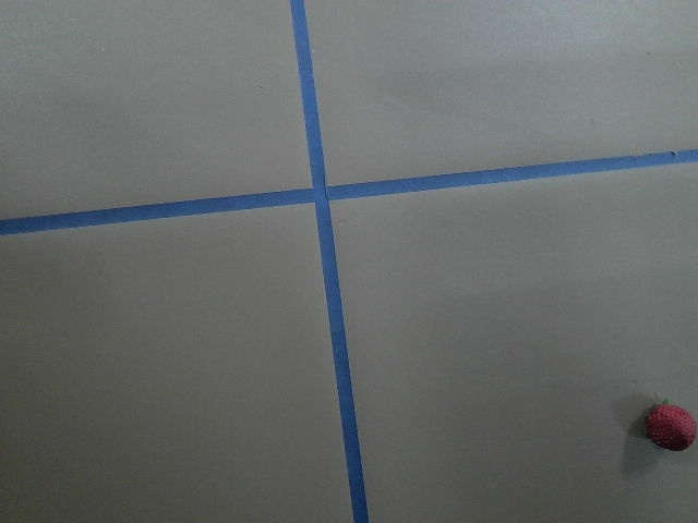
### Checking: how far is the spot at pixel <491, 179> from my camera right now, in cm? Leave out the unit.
35.9

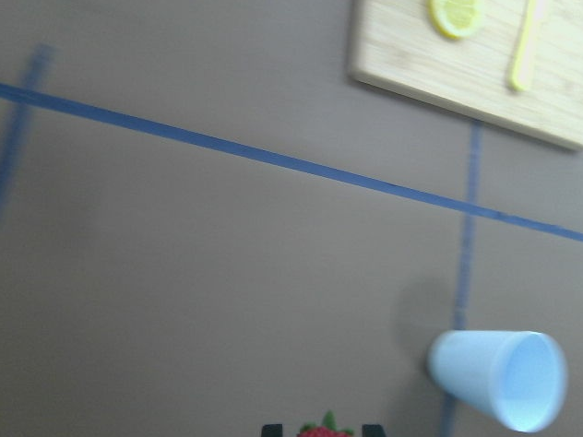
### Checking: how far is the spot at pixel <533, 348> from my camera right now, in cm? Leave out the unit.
35.8

